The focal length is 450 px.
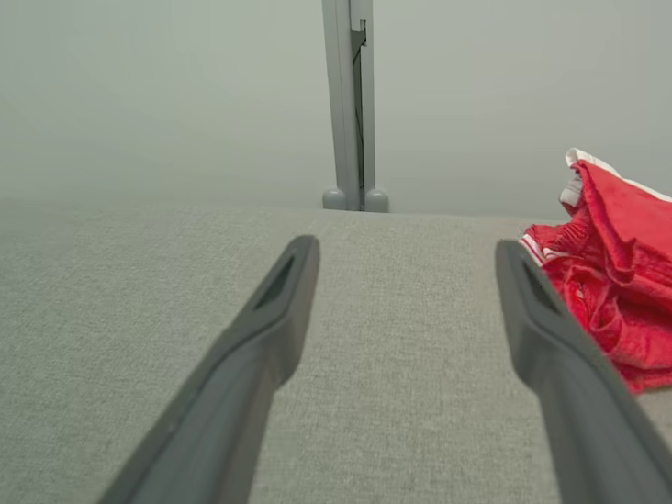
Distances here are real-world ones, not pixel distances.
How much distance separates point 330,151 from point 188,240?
13.96 inches

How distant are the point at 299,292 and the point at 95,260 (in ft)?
1.181

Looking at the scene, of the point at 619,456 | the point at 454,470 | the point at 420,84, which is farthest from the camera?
the point at 420,84

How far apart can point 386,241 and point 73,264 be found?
0.253 m

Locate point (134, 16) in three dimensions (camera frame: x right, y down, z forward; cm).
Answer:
(-28.7, -33.8, 67.2)

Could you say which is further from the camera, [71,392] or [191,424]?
[71,392]

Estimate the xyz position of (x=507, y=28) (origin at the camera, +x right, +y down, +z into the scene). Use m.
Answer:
(0.229, -0.304, 0.564)

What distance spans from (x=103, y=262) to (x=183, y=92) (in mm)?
412

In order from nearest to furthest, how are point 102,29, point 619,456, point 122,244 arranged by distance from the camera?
point 619,456
point 122,244
point 102,29

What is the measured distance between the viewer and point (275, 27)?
2.081 feet

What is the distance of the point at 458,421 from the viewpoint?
23.8 cm

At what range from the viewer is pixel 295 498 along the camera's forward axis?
0.708 feet

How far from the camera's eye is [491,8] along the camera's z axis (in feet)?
1.821

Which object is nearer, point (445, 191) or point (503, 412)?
point (503, 412)

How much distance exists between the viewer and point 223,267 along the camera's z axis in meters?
0.375

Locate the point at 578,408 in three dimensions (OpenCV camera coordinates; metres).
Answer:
(0.037, 0.024, 0.065)

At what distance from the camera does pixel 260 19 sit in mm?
634

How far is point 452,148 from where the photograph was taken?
67.4cm

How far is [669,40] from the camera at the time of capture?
518mm

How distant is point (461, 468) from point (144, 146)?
73.6cm

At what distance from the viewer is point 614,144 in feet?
1.997

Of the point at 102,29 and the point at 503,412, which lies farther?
the point at 102,29

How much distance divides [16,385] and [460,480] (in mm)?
253
